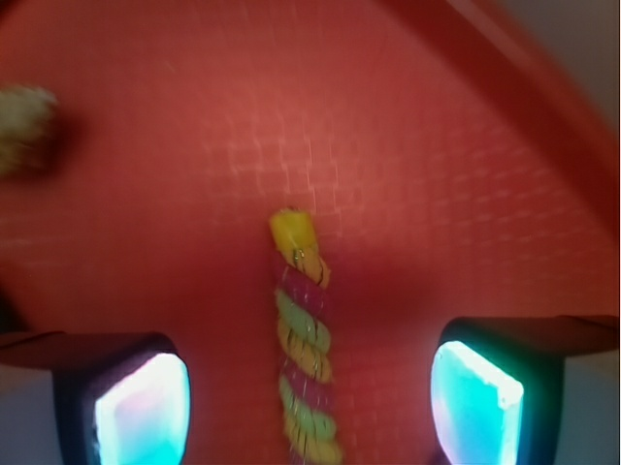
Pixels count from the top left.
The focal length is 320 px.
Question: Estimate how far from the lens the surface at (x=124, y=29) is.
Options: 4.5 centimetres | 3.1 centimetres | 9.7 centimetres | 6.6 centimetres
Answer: 9.7 centimetres

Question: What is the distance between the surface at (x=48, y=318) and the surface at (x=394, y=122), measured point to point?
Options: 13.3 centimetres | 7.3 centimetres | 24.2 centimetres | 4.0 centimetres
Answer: 13.3 centimetres

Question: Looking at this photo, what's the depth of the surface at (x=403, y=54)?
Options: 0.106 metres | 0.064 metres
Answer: 0.106 metres

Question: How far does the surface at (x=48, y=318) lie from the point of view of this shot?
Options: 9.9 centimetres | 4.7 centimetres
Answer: 9.9 centimetres

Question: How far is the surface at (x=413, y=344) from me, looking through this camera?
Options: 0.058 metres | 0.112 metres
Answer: 0.112 metres

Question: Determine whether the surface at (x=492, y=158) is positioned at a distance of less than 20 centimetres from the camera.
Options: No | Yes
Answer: Yes

